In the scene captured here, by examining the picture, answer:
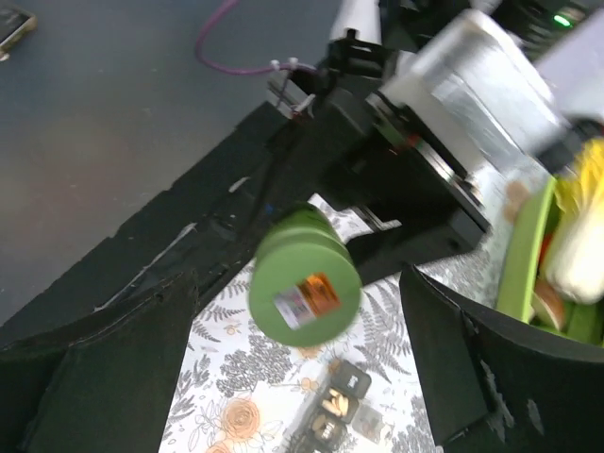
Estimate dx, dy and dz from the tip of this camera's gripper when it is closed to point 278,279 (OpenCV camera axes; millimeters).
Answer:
(-9, 2, 8)

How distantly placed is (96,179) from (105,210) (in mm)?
40

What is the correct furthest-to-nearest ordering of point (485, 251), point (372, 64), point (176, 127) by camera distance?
point (485, 251) → point (176, 127) → point (372, 64)

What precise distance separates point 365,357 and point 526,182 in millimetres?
386

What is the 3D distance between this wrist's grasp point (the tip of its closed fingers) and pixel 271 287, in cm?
1.5

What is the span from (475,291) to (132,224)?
0.443m

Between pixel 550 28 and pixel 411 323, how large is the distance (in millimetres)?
149

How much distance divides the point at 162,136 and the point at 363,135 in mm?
366

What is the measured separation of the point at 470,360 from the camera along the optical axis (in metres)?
0.089

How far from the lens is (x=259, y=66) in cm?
52.4

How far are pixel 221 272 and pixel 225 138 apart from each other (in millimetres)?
175

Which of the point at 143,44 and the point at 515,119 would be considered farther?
the point at 143,44

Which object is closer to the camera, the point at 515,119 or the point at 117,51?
the point at 515,119

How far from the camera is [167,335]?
117 mm

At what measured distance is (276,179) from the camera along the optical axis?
0.641 ft

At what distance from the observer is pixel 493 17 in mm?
175

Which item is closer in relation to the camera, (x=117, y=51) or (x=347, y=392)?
(x=347, y=392)

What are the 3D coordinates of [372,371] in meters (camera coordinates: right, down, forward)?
(0.082, 0.165, 0.433)

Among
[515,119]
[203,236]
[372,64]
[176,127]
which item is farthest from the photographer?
[176,127]

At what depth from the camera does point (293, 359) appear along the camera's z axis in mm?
416

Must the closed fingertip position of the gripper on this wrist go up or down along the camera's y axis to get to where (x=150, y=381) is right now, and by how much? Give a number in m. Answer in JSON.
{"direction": "down", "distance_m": 0.024}

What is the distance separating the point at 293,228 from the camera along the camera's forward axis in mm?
176

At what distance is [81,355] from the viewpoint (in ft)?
0.237

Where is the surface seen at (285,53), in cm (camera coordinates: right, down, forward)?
(-2.5, -26.1, 54.3)

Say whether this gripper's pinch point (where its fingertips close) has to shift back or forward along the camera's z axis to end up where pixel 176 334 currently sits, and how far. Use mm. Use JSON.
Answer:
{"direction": "back", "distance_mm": 25}

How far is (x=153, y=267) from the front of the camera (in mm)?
410

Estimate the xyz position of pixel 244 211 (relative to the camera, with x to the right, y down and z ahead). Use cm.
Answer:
(-7.1, -2.3, 45.7)
